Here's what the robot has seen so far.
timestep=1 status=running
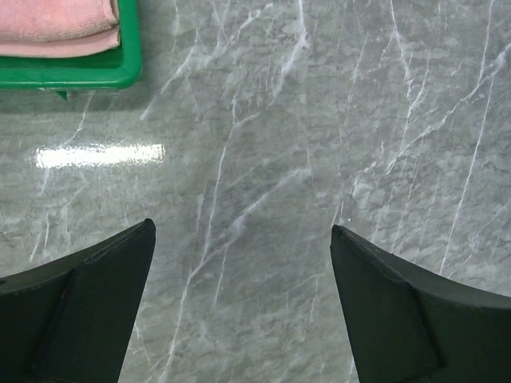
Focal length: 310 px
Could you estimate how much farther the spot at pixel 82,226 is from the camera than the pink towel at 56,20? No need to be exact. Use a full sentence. From the viewpoint, the spot at pixel 82,226 is farther than the pink towel at 56,20 by approximately 41 mm.
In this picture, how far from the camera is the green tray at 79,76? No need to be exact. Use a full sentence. The picture puts the green tray at 79,76 at a depth of 205 mm.
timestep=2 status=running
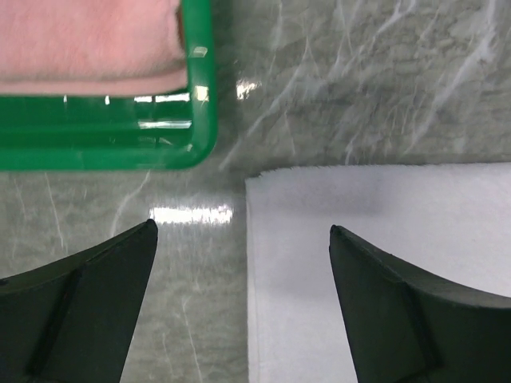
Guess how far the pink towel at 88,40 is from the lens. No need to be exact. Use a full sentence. The distance from the camera to the pink towel at 88,40 comes out to 161 mm.
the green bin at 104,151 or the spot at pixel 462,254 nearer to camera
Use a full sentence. Checking the green bin at 104,151 against the spot at pixel 462,254, the one with less depth is the green bin at 104,151.
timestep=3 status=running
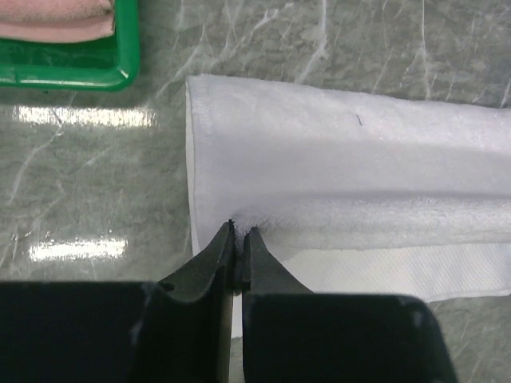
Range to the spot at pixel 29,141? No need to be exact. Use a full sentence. The spot at pixel 29,141 lies at roughly 223 mm from the camera.
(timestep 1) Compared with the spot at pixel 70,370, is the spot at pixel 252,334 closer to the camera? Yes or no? no
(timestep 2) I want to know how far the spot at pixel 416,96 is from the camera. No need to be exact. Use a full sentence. The spot at pixel 416,96 has a depth from the camera of 193 mm.
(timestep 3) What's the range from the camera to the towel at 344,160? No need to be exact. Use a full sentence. The distance from the camera to the towel at 344,160 is 266 mm.
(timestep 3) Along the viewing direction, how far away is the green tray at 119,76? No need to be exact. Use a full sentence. From the lens, the green tray at 119,76 is about 178 mm away.
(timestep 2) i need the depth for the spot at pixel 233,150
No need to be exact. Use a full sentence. In camera coordinates, the spot at pixel 233,150 has a depth of 206 mm.
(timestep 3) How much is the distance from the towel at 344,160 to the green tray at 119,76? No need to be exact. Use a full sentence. From the towel at 344,160 to the green tray at 119,76 it is 181 mm.
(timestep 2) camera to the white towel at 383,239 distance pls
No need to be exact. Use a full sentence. The camera is separated from the white towel at 383,239 by 217 mm.
